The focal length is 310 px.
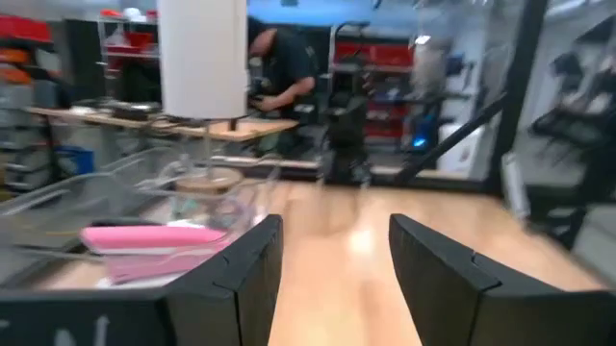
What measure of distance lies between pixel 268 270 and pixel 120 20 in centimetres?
465.7

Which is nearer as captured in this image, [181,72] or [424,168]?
[181,72]

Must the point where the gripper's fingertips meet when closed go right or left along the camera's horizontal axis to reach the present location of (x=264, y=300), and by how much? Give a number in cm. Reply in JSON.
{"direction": "left", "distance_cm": 2.2}

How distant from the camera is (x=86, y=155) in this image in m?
3.081

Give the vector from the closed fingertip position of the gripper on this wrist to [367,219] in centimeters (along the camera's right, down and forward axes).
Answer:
(10.0, 6.6, 49.9)

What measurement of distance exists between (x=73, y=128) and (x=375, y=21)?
3702mm

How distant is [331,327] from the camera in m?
0.331

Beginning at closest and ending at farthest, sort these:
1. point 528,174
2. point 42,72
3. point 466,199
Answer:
point 466,199, point 528,174, point 42,72

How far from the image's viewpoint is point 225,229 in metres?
0.524

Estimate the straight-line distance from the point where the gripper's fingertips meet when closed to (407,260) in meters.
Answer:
0.027

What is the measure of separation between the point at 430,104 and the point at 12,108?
13.573 feet

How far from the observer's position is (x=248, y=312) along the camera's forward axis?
67 millimetres

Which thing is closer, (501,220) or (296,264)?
(296,264)

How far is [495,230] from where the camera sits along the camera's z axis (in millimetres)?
586

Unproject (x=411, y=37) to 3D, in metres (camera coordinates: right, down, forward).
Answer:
(1.284, -1.777, 3.950)

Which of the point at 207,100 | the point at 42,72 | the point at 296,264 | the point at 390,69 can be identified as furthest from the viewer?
the point at 390,69

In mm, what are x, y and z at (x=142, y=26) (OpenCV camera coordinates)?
(-2026, -1811, 3726)

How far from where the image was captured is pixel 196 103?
594mm

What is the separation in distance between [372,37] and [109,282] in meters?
4.286

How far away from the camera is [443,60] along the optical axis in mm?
3928

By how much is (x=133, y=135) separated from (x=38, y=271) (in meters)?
2.767

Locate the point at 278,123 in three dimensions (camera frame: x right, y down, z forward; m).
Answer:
(-0.239, -0.393, 2.325)

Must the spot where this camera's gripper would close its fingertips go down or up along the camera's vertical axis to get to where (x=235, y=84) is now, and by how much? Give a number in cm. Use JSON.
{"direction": "up", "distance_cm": 20.2}

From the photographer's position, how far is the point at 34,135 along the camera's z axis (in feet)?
8.329

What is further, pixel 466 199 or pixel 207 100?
pixel 466 199

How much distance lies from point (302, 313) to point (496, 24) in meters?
4.526

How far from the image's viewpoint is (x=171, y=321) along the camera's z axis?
37mm
